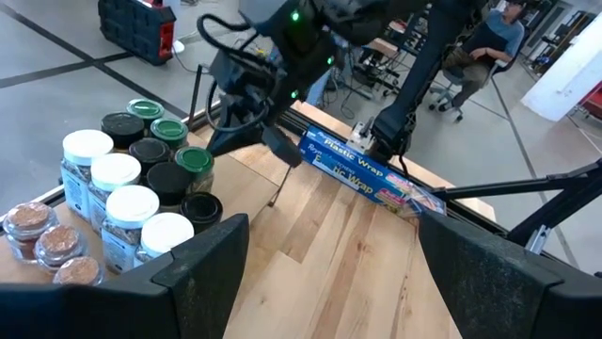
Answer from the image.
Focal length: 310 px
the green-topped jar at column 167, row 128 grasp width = 4.8 cm
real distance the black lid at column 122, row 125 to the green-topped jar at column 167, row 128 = 5.0 cm
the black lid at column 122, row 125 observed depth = 35.5 cm
